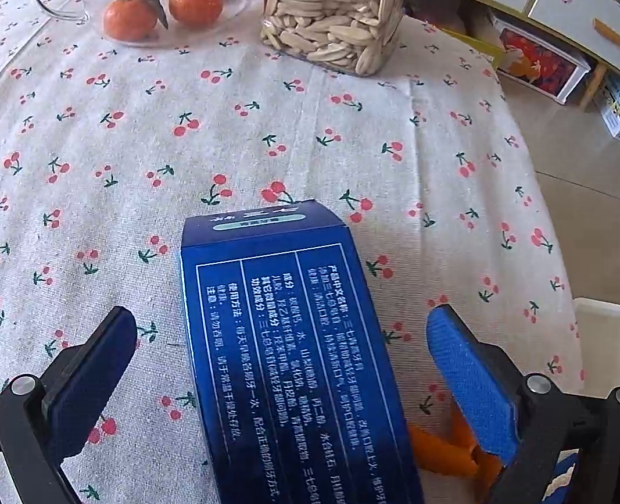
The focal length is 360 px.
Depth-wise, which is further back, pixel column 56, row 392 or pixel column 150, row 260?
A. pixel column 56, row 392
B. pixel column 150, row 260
B. pixel column 150, row 260
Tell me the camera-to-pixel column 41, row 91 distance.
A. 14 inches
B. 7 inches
B. 7 inches
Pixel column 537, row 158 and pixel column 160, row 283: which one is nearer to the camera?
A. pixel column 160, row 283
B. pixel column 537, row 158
A. pixel column 160, row 283
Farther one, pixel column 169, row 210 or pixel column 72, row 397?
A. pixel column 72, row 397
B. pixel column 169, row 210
B. pixel column 169, row 210
